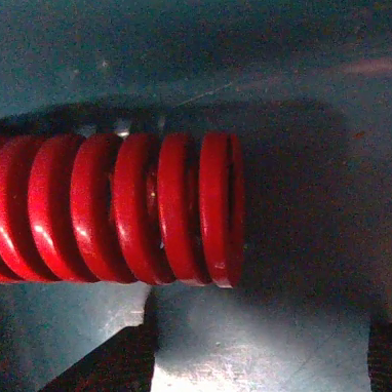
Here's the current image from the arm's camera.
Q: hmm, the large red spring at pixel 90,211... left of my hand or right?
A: In the photo, the large red spring at pixel 90,211 is found to the left of the gripper.
